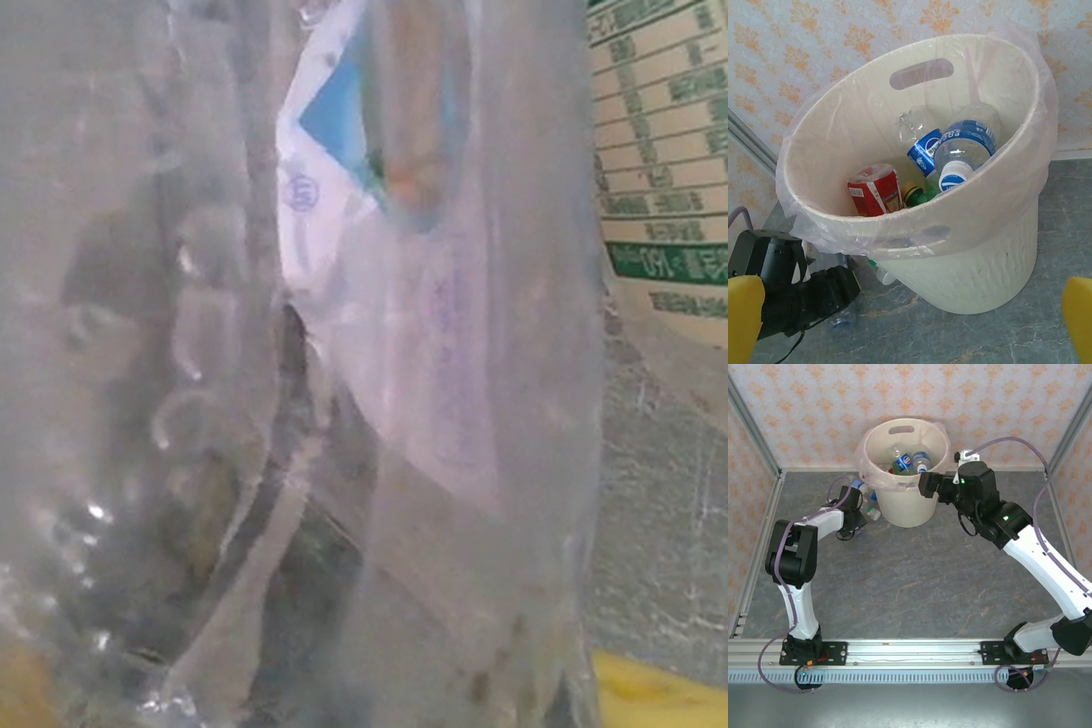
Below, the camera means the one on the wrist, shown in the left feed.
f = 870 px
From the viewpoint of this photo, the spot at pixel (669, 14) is 75 mm away.
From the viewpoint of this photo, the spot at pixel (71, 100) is 92 mm away.
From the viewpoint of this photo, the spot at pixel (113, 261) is 88 mm away.
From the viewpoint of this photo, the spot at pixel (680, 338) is 97 mm away.
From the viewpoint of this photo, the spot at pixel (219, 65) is 90 mm away.
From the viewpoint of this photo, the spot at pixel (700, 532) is 119 mm away.
